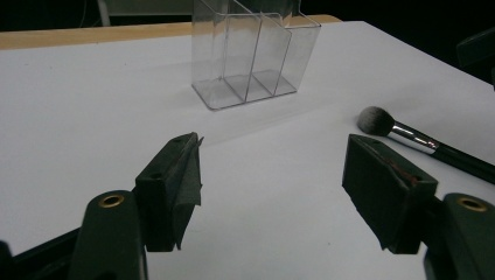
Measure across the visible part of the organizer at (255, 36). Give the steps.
Physical size ≈ 13.2 cm
Edges: (193, 54), (309, 54)
Size in the image = 309 - 193 = 116 px
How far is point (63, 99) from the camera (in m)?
0.250
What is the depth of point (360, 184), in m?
0.088
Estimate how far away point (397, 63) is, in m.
0.466
